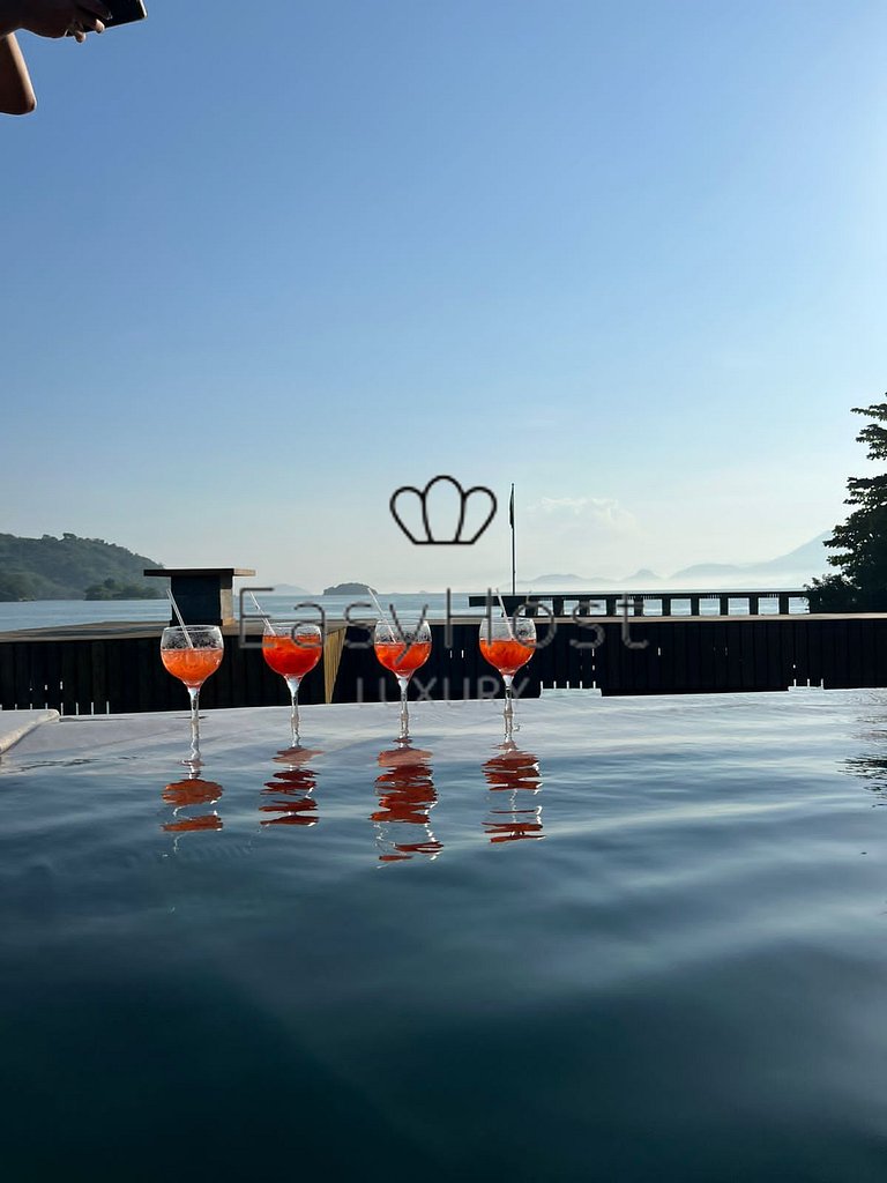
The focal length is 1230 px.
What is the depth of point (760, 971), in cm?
156.2
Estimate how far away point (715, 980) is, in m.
1.557
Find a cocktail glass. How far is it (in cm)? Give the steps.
Location: (192, 668)
Opposite edges: (192, 625), (195, 766)
Size in pixels = √((195 - 192)² + (766 - 625)²) = 141 px
True size ≈ 21.0 cm
Distance from the camera = focal length × true size / size in pixels = 1230 × 21.0 / 141 = 183.2 cm
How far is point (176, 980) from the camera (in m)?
1.559
